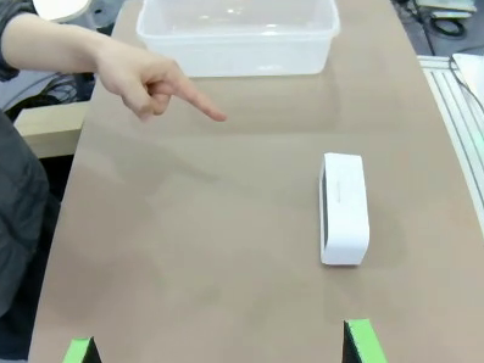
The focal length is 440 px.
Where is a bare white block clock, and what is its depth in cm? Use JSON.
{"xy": [345, 206], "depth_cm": 49.9}
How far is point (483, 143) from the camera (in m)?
0.80
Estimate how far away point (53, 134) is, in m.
1.64
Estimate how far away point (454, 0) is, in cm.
234.9
